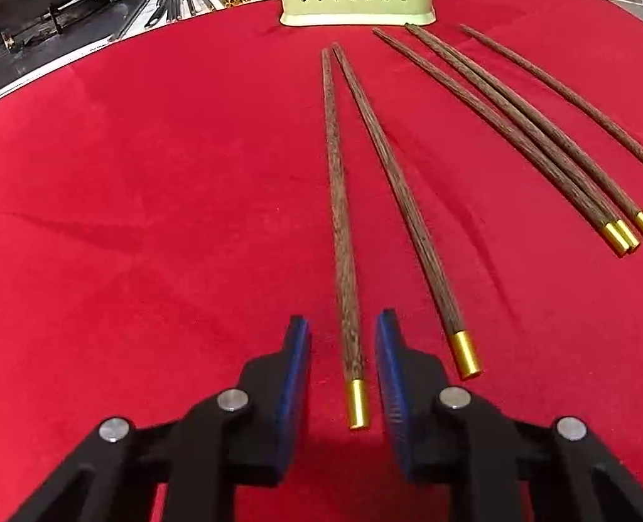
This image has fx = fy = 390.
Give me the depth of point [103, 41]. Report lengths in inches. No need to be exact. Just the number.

14

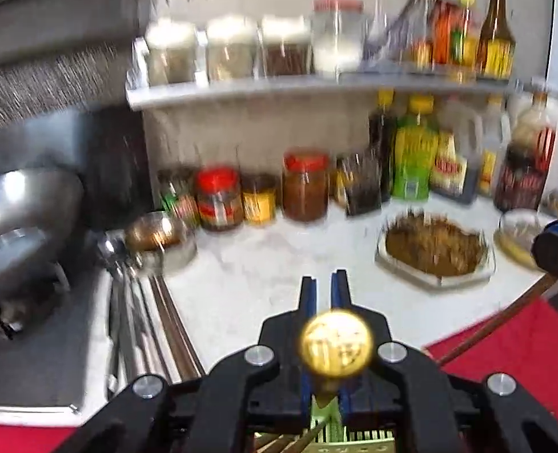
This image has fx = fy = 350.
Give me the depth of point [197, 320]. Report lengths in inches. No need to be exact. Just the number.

19

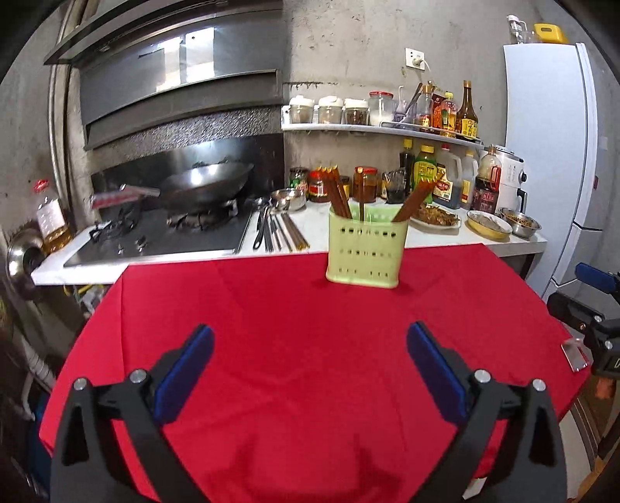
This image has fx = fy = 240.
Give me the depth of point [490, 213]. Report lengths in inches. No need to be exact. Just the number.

29

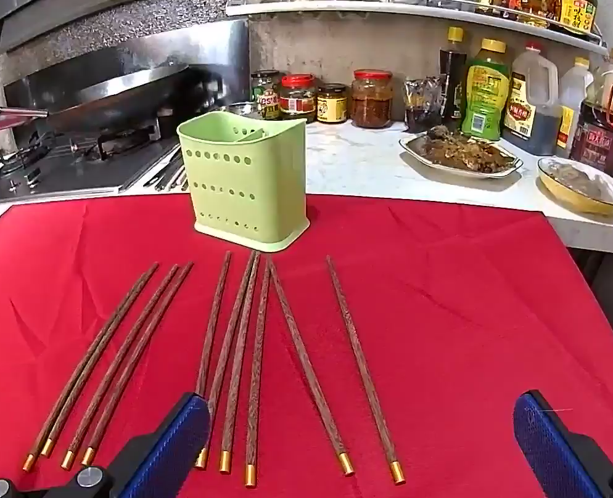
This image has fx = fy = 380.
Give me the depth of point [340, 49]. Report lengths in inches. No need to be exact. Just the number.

32

